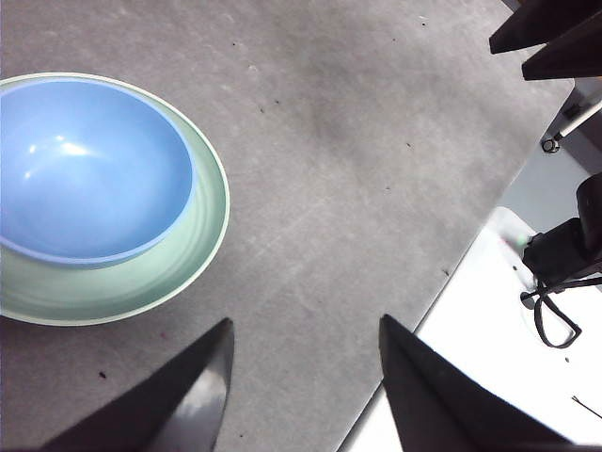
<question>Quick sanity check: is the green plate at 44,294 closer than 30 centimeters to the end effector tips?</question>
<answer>Yep.</answer>
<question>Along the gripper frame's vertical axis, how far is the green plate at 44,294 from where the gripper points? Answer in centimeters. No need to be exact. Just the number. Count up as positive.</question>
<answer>-6</answer>
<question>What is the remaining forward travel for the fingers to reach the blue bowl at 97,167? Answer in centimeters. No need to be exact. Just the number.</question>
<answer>21</answer>
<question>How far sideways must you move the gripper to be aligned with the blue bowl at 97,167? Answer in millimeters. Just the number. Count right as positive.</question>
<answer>-156</answer>
